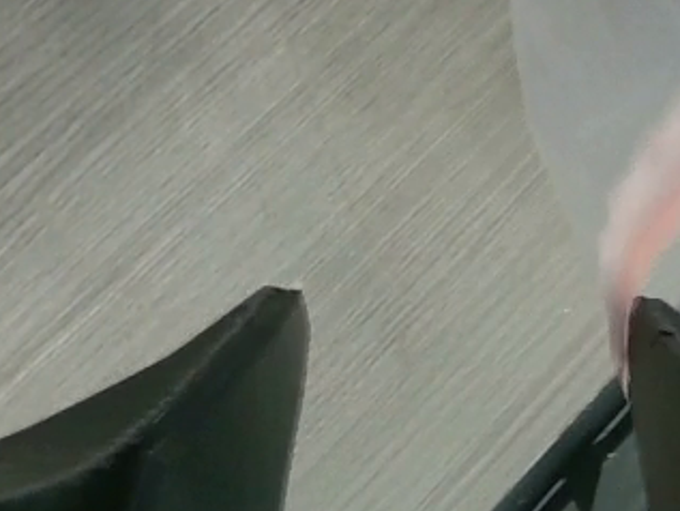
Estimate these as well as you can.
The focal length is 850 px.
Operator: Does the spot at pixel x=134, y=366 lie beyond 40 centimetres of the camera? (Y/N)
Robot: N.
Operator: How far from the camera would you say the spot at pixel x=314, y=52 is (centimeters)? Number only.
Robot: 31.8
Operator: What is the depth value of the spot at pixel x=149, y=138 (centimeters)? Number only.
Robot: 30.6
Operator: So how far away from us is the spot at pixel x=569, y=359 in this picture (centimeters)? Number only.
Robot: 42.3
